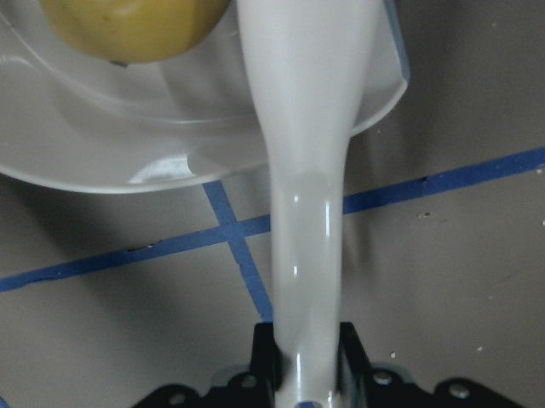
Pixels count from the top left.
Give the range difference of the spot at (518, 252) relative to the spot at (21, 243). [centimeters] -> -3.5cm
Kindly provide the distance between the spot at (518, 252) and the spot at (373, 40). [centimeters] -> 13.6cm
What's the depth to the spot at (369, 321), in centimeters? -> 22.4cm
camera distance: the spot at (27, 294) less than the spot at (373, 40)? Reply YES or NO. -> NO
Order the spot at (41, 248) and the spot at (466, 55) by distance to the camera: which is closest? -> The spot at (466, 55)
